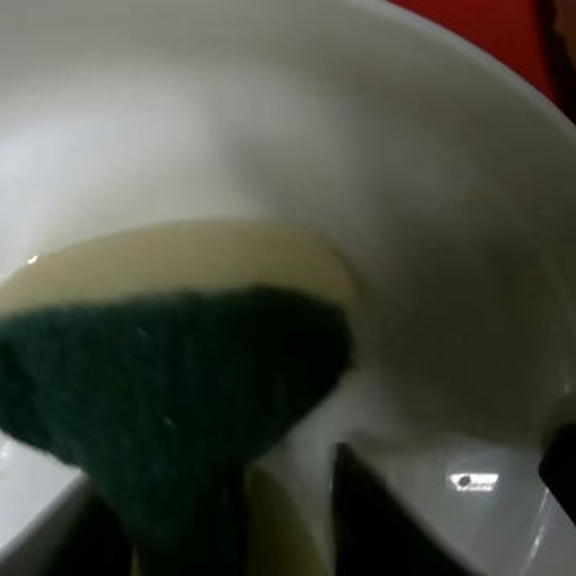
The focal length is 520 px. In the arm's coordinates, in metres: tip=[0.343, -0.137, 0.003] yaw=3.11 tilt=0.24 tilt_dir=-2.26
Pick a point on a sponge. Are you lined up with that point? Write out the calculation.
Sponge: at (159, 344)
Going straight down, the gripper lands at: (227, 474)
Offset right in the picture ≈ -0.012 m
Offset up in the picture ≈ 0.027 m
Picture right, in the arm's axes = (cos(yaw), sin(yaw)) = (cos(3.11), sin(3.11)) = (-1.000, 0.032)
Picture up, in the arm's axes = (-sin(yaw), cos(yaw)) = (-0.032, -1.000)
Move = offset right · picture right + offset up · picture up = -0.012 · (-1.000, 0.032) + 0.027 · (-0.032, -1.000) = (0.011, -0.027) m
Goal = tip + move = (0.343, -0.137) + (0.011, -0.027) = (0.354, -0.164) m
Distance to move = √(0.011² + (-0.027)²) = 0.029 m
Lined up (within 0.02 m)? 0.029 ≥ 0.02, so no
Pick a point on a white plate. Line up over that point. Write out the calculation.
White plate: at (42, 122)
Going straight down, the gripper lands at: (227, 474)
Offset right in the picture ≈ -0.029 m
Offset up in the picture ≈ 0.061 m
Picture right, in the arm's axes = (cos(yaw), sin(yaw)) = (cos(3.11), sin(3.11)) = (-1.000, 0.032)
Picture up, in the arm's axes = (-sin(yaw), cos(yaw)) = (-0.032, -1.000)
Move = offset right · picture right + offset up · picture up = -0.029 · (-1.000, 0.032) + 0.061 · (-0.032, -1.000) = (0.027, -0.062) m
Goal = tip + move = (0.343, -0.137) + (0.027, -0.062) = (0.370, -0.199) m
Distance to move = √(0.027² + (-0.062)²) = 0.068 m
Already lined up (within 0.02 m)? 0.068 ≥ 0.02, so no
